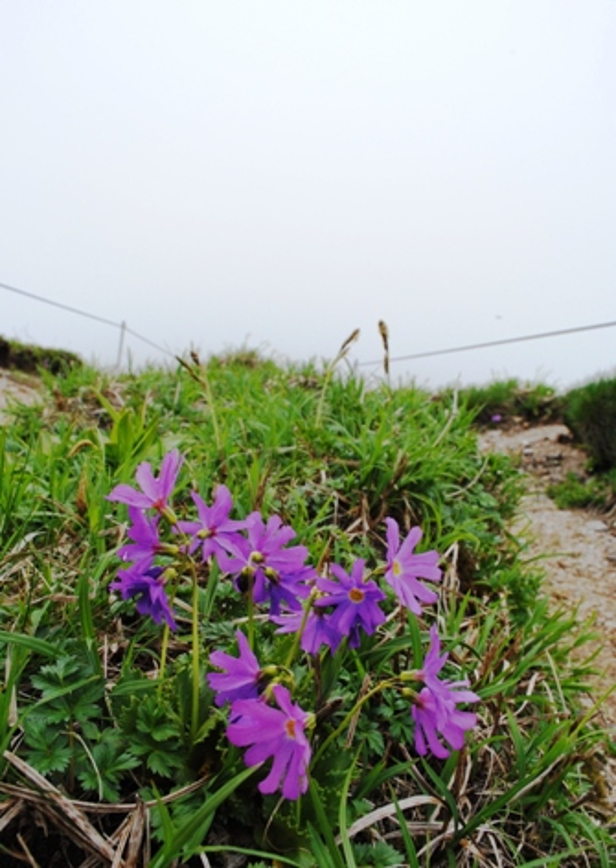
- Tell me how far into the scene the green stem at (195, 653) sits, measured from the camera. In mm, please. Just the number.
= 300
